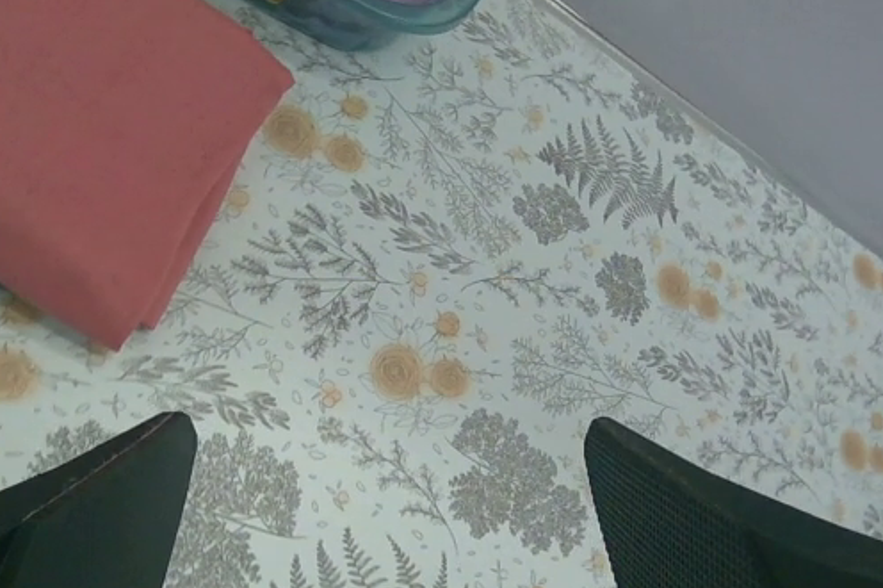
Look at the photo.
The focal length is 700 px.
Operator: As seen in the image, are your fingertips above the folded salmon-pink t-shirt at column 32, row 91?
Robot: No.
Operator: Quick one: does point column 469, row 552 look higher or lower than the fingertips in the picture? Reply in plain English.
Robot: Point column 469, row 552 is lower in the picture.
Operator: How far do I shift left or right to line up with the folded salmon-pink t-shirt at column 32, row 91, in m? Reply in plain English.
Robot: My estimate is 0.19 m to the left.
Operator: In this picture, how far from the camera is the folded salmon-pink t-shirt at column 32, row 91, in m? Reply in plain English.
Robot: 0.36 m, roughly.
